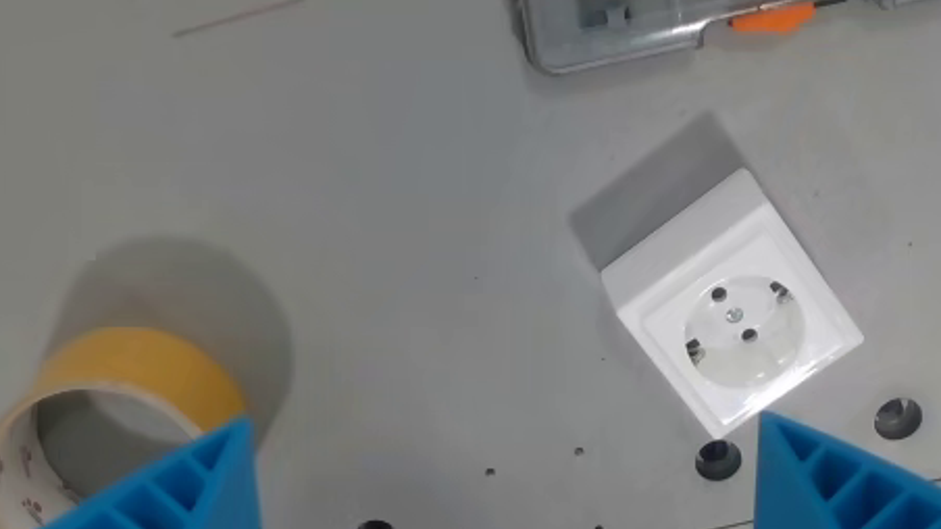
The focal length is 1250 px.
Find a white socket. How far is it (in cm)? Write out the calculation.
Position in the image: (719, 296)
Opposite edges: (670, 223), (786, 391)
Size in the image = sqrt((786 - 670)^2 + (391 - 223)^2) = 204 px
Physical size ≈ 7.2 cm
Distance from the camera = focal length * physical size / size in the image = 1250 * 7.2 / 204 = 44.1 cm
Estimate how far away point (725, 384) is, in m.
0.430
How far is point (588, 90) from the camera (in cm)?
43.5
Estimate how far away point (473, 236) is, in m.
0.457
